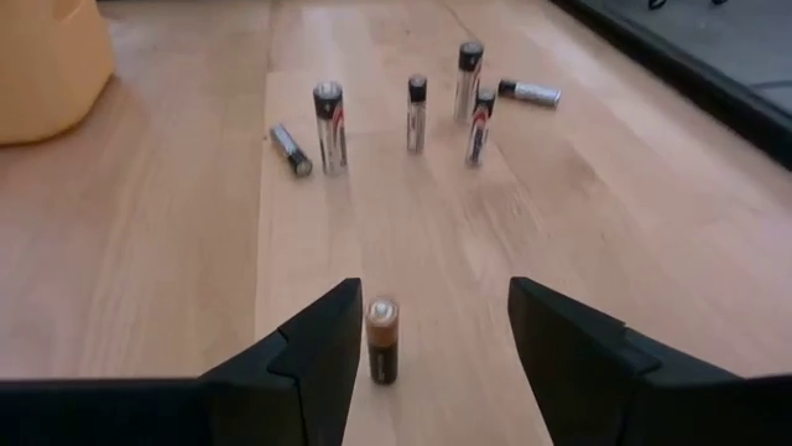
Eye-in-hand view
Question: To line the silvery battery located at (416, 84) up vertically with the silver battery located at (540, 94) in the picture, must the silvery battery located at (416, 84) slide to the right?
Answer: Yes.

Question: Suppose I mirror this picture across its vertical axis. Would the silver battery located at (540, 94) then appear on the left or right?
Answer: Left.

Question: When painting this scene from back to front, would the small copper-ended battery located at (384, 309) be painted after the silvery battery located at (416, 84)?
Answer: Yes.

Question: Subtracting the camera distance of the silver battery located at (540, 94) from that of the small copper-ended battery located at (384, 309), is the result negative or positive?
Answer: Negative.

